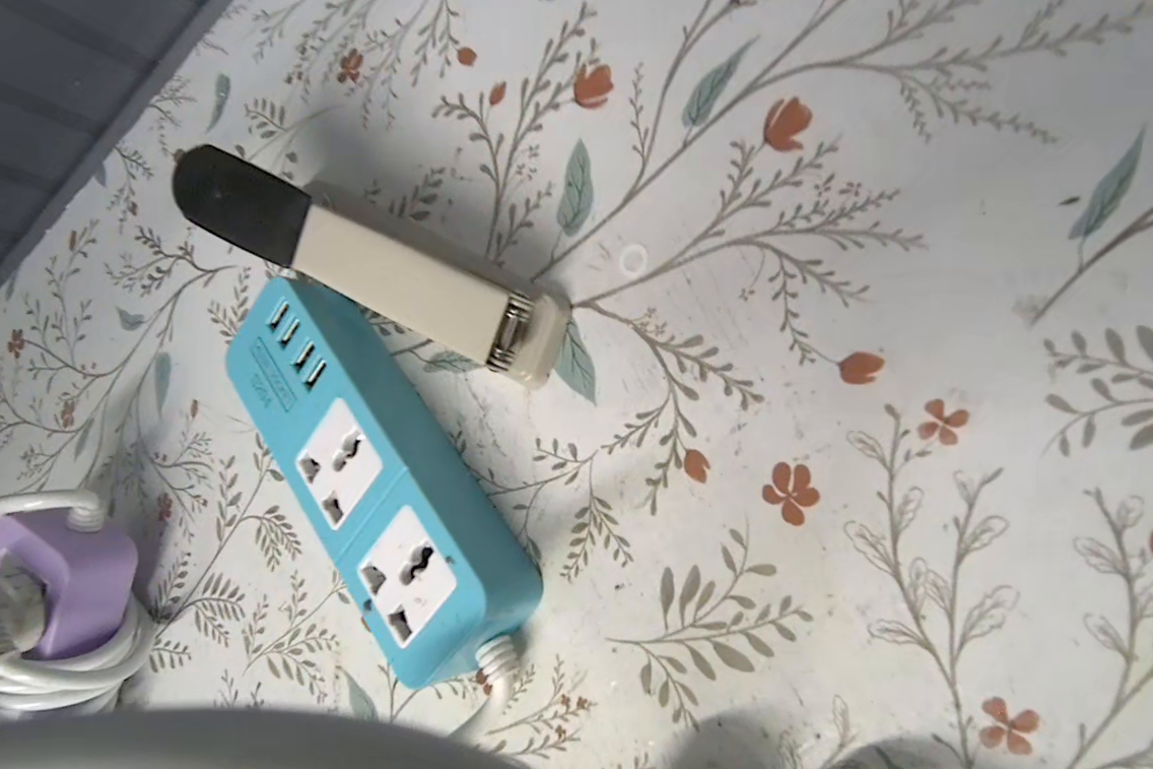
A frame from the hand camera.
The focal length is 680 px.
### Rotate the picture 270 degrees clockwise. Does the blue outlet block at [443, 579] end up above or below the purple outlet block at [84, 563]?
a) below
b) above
b) above

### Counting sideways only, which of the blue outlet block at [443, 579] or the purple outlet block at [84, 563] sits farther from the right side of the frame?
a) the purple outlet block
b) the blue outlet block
a) the purple outlet block

